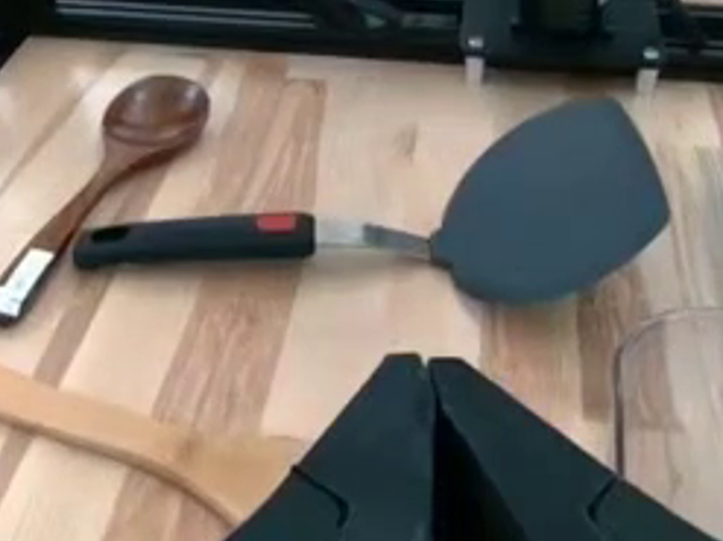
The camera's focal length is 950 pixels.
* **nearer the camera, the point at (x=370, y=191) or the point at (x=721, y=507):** the point at (x=721, y=507)
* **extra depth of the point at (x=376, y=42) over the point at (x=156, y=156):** 0.09 metres
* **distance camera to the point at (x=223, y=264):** 0.47 metres
